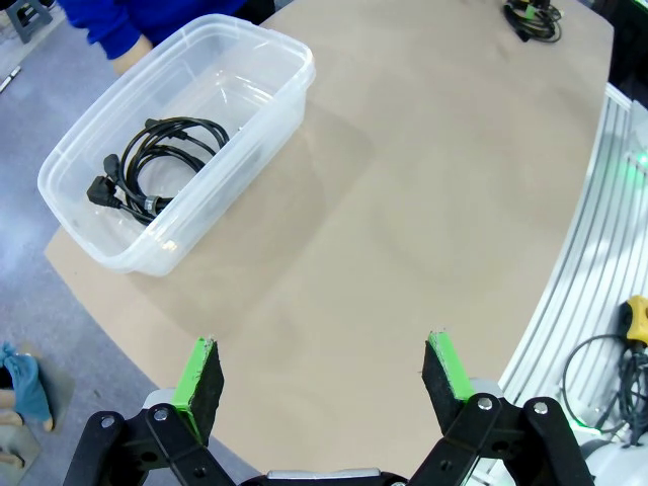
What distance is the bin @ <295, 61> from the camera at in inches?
15.6 inches
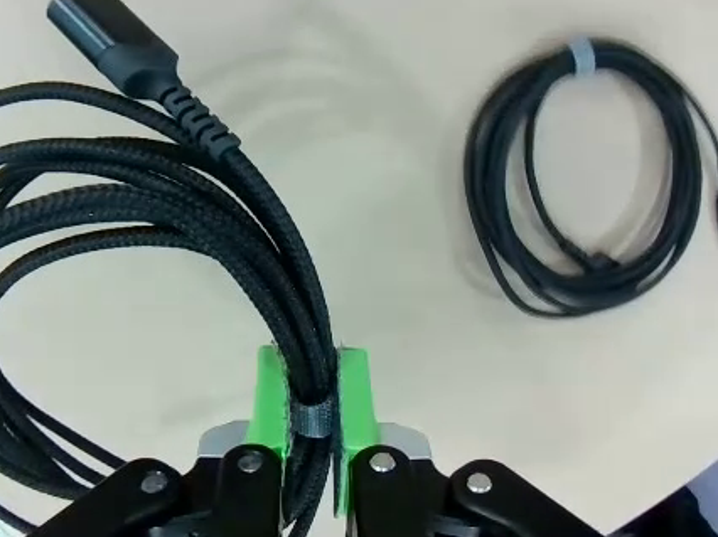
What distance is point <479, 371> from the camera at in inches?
13.3 inches
